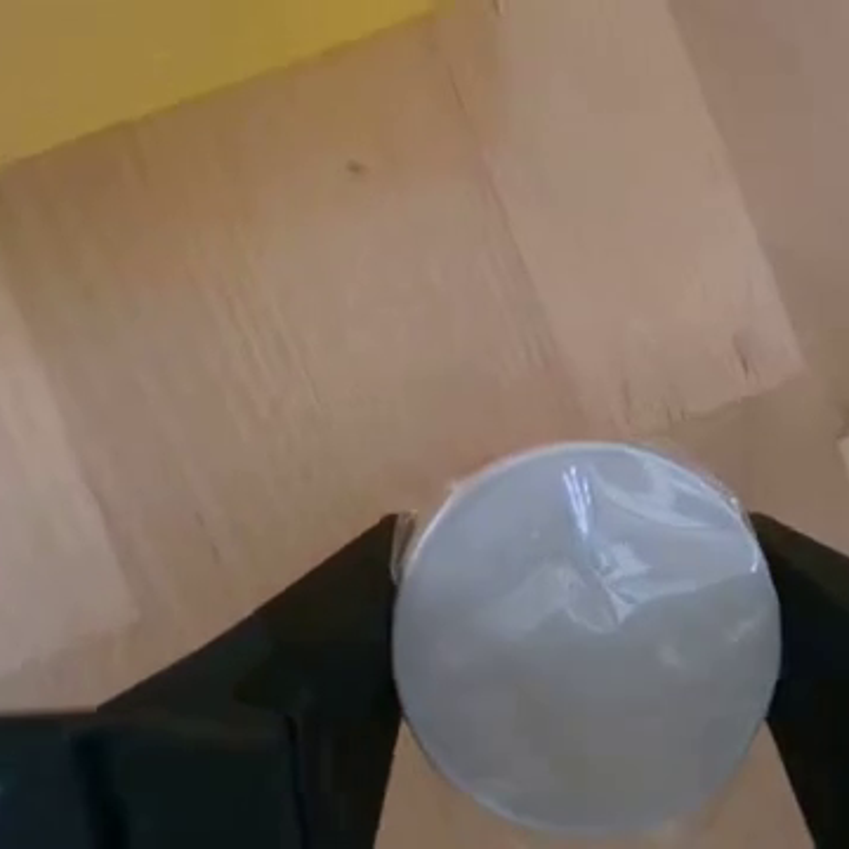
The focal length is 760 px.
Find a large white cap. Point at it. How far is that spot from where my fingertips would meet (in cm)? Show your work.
Where the fingertips would meet: at (581, 551), depth ≈ 10.9 cm
Large white cap: at (588, 640), depth ≈ 8.0 cm
Ahead = object depth − fingertip depth = 8.0 − 10.9 = -2.9 cm
Right of the fingertips ≈ -0.2 cm
Down from the fingertips ≈ 0.5 cm
Distance = √(ahead² + right² + down²) = √((-2.9)² + (-0.2)² + 0.5²) = 2.9 cm
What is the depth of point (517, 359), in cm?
15.1
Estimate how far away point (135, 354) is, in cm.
14.7
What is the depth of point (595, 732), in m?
0.081
